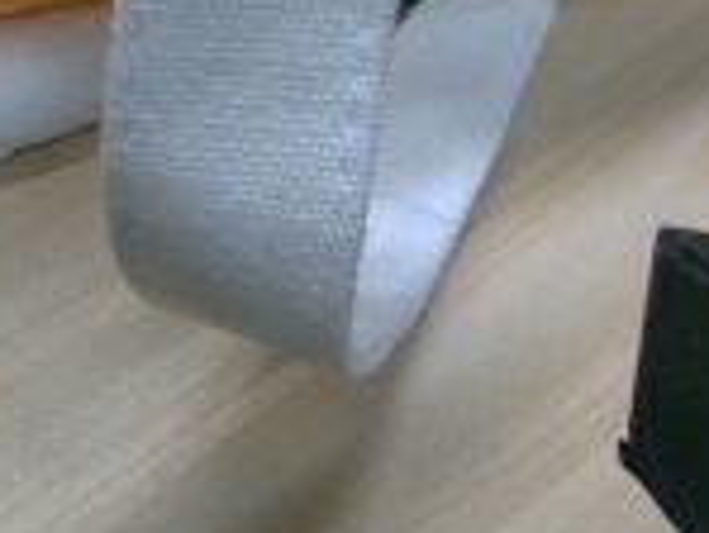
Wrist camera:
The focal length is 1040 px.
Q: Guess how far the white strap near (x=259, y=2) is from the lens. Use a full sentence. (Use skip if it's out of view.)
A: From where the picture was taken, the white strap near (x=259, y=2) is about 8.6 cm away.
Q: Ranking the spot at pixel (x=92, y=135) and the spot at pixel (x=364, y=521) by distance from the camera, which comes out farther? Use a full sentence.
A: When the spot at pixel (x=92, y=135) and the spot at pixel (x=364, y=521) are compared by camera distance, the farther is the spot at pixel (x=92, y=135).
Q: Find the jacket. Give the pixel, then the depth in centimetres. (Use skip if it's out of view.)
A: skip
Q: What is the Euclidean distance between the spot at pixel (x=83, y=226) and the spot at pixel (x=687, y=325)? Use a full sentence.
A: The spot at pixel (x=687, y=325) lies at a distance from the spot at pixel (x=83, y=226) of about 9.8 cm.
